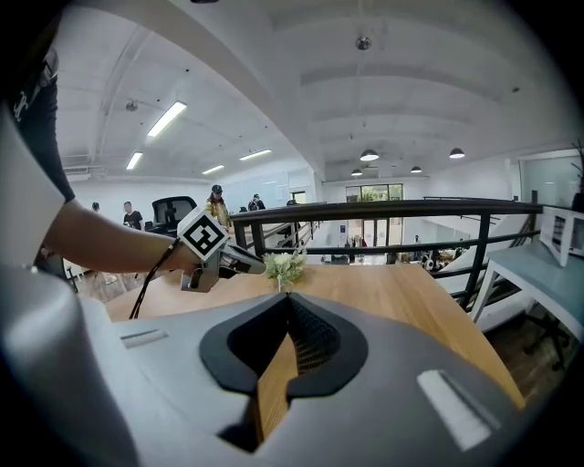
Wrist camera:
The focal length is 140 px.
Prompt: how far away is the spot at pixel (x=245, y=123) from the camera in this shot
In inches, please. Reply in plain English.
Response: The range from the camera to the spot at pixel (x=245, y=123) is 142.0 in.

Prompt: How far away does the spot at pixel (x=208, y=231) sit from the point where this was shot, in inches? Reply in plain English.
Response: In this image, the depth of the spot at pixel (x=208, y=231) is roughly 8.6 in.

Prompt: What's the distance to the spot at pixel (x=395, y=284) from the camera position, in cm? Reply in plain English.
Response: Relative to the camera, the spot at pixel (x=395, y=284) sits at a depth of 37.9 cm.

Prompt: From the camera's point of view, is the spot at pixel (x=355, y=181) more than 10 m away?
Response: no

